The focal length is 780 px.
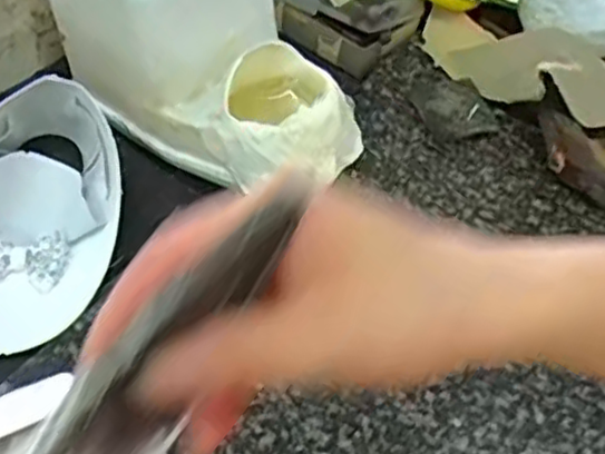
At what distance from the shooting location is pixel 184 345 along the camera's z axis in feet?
0.75

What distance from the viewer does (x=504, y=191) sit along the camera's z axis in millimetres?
495

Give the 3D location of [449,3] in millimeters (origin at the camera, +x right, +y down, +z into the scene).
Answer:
(109, -165, 583)

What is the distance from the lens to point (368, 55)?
580 mm

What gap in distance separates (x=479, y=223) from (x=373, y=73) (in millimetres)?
153

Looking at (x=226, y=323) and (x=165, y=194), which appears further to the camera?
(x=165, y=194)

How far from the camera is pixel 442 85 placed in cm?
54.4

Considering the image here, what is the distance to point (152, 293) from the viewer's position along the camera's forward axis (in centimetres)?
22.5

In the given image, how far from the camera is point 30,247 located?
0.45 meters

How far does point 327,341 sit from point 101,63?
32.0 centimetres

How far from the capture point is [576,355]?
0.936 feet

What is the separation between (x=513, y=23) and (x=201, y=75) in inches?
10.25

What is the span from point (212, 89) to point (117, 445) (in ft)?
0.94

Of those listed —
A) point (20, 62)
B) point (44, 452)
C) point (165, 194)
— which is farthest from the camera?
point (20, 62)

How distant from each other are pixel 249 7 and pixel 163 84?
71mm

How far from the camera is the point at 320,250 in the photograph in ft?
0.78

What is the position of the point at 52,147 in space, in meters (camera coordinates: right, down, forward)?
(-0.168, -0.054, 0.520)

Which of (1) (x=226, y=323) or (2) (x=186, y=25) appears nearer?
(1) (x=226, y=323)

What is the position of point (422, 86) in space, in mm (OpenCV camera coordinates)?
(84, -99, 553)

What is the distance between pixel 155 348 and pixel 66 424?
3.2 centimetres

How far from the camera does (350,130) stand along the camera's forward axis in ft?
1.59

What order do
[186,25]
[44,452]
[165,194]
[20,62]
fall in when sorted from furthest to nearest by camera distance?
[20,62] → [165,194] → [186,25] → [44,452]

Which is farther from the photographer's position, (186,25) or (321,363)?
(186,25)
